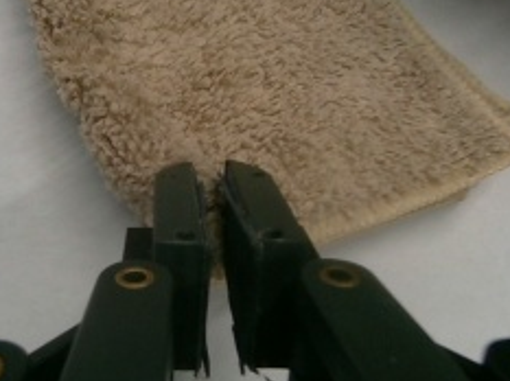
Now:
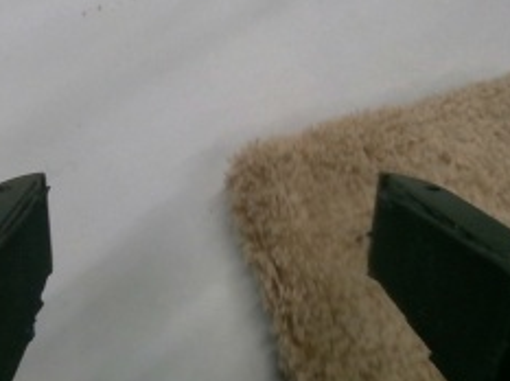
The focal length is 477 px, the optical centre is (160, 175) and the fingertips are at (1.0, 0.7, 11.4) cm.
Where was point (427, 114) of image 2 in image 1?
out of view
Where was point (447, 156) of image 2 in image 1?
out of view
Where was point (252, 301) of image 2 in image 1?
[28, 38]
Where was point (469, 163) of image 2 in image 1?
out of view
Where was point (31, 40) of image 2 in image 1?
out of view
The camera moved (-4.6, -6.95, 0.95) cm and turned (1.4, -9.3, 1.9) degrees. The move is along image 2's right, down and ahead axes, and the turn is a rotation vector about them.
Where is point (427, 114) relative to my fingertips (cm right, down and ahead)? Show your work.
Same point in image 1: out of view, so can't triangulate
Depth by eye ≈ 16.0 cm
Right of the camera ≈ 9.1 cm
Down from the camera ≈ -2.1 cm
Offset = (right, down, depth) - fingertips = (9.1, -2.1, 16.0) - (1.0, 0.7, 11.4) = (8.1, -2.8, 4.6) cm
Between the fingers? no
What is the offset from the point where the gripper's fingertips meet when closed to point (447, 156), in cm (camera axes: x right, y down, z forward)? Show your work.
Same point in image 1: out of view, so can't triangulate
Depth by eye ≈ 15.3 cm
Right of the camera = (x - centre x) × depth / focal length = (447 - 160) × 15.3 / 477 = 9.2 cm
Down from the camera = (y - centre y) × depth / focal length = (156 - 175) × 15.3 / 477 = -0.6 cm
Offset = (right, down, depth) - fingertips = (9.2, -0.6, 15.3) - (1.0, 0.7, 11.4) = (8.2, -1.3, 3.9) cm
Between the fingers? no
